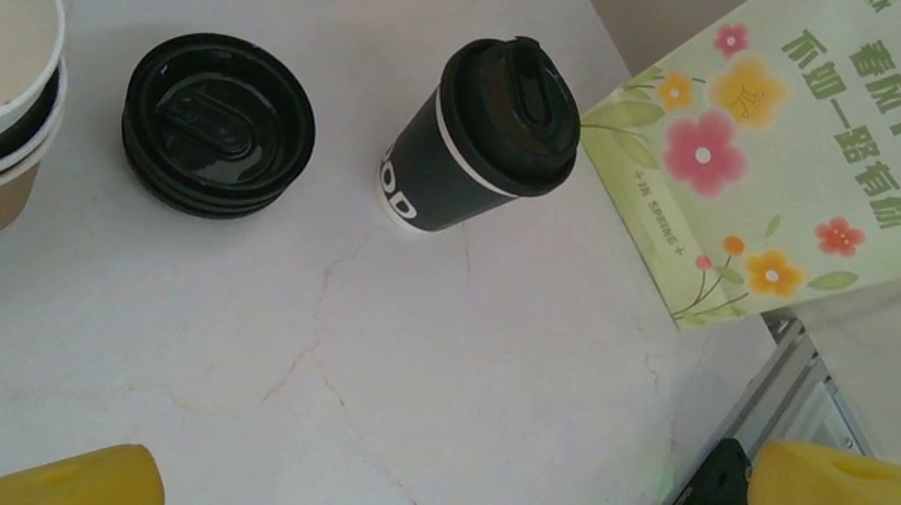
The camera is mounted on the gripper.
In the frame, are the jaws right or left of the lidded coffee cup? Answer: left
Look at the lidded coffee cup: is the paper bag at pixel (760,149) to its left or its right in the photo? Answer: right
Will the fingertips stop short of the lidded coffee cup if the gripper is pushed forward 33 centimeters? Answer: no
